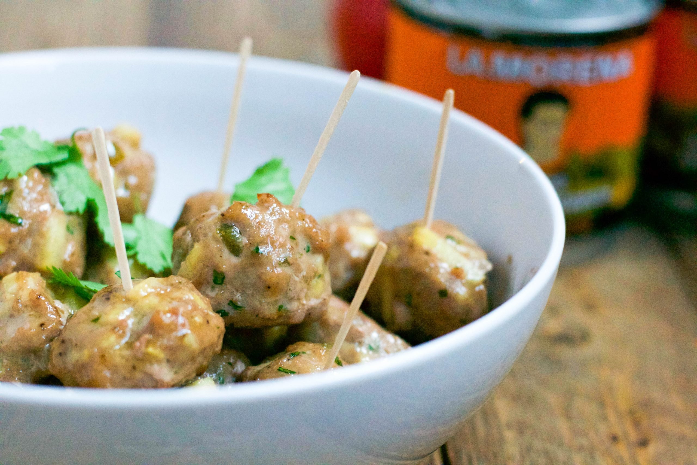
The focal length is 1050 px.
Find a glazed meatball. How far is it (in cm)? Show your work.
Pixel: (138, 337)
Opposite edges: (50, 357), (220, 318)
Apparent size = sqrt((220 - 50)^2 + (357 - 318)^2) = 174 px
Physical size ≈ 3.7 cm
Distance = focal length * physical size / apparent size = 1050 * 3.7 / 174 = 22.3 cm
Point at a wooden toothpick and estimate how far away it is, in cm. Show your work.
Pixel: (111, 206)
Opposite edges: (97, 127), (128, 289)
Apparent size = sqrt((128 - 97)^2 + (289 - 127)^2) = 165 px
Physical size ≈ 3.5 cm
Distance = focal length * physical size / apparent size = 1050 * 3.5 / 165 = 22.3 cm
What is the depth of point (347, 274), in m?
0.29
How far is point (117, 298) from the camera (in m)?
0.23
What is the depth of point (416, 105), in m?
0.34
